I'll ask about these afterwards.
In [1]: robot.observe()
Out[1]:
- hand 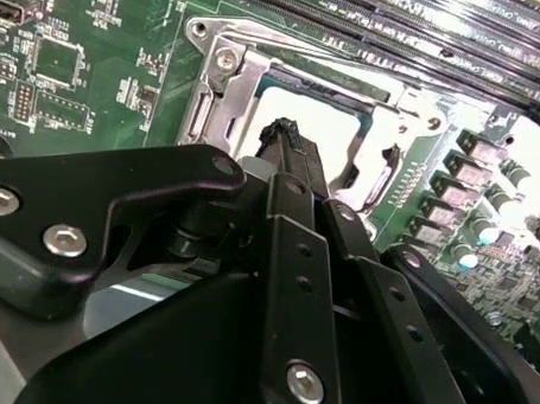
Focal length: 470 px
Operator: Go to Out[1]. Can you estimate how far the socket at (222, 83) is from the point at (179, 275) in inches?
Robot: 4.0 inches
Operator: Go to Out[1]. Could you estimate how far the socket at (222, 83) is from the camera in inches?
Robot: 6.7 inches
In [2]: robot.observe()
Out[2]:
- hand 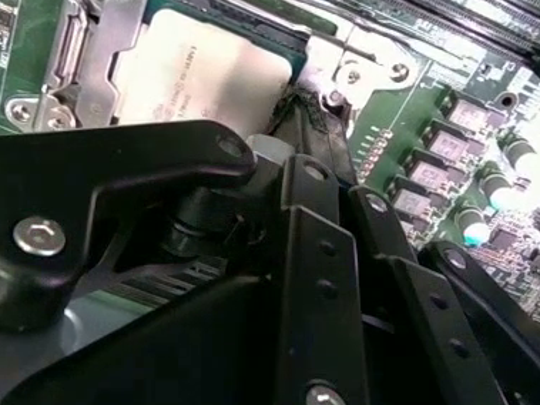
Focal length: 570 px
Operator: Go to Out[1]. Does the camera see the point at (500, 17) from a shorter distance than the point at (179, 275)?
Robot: yes
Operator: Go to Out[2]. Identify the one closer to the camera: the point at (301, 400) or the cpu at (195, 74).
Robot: the point at (301, 400)
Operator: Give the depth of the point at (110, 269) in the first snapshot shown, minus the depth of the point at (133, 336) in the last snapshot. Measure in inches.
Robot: 1.0 inches
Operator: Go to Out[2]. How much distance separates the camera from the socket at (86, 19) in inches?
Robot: 5.7 inches
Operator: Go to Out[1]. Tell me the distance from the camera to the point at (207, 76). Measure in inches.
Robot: 6.6 inches
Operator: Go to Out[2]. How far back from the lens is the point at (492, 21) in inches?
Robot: 5.7 inches
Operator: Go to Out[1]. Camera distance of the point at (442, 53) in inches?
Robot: 6.5 inches
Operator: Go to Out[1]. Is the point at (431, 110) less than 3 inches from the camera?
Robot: no
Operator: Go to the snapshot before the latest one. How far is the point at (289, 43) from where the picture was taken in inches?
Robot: 6.4 inches
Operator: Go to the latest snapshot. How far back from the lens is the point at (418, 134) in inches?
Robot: 6.5 inches
